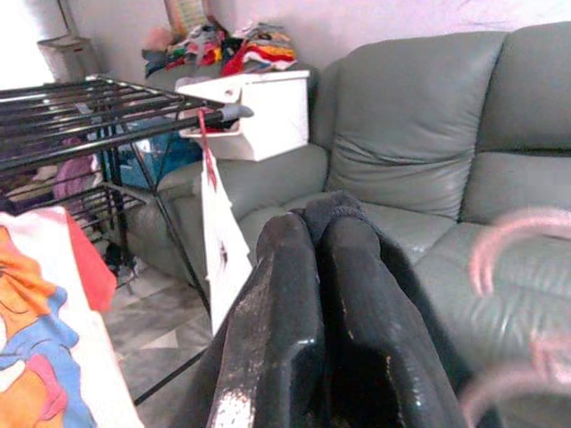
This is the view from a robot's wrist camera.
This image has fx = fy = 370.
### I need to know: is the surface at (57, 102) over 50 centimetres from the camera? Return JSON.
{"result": true}

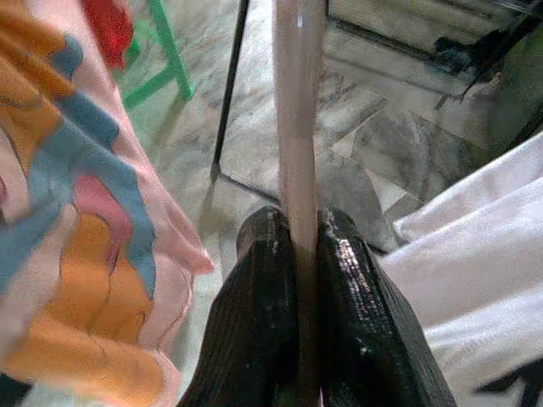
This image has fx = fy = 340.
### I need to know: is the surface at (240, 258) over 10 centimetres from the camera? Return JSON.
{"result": false}

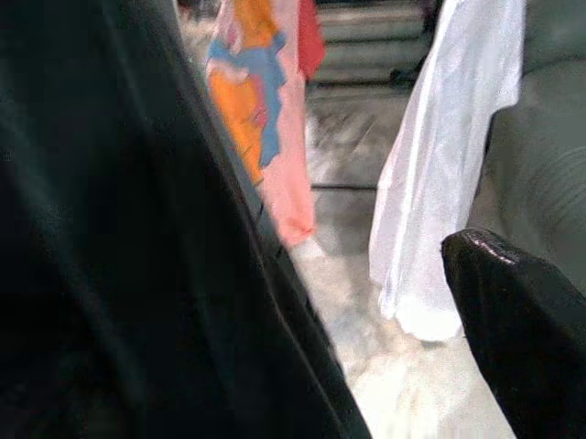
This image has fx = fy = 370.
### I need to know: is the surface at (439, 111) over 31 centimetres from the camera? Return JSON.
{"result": true}

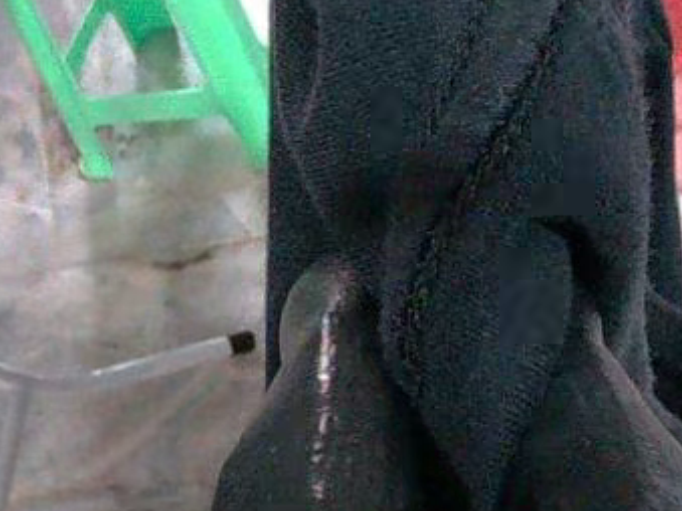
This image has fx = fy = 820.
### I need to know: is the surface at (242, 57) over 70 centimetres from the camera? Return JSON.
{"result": true}

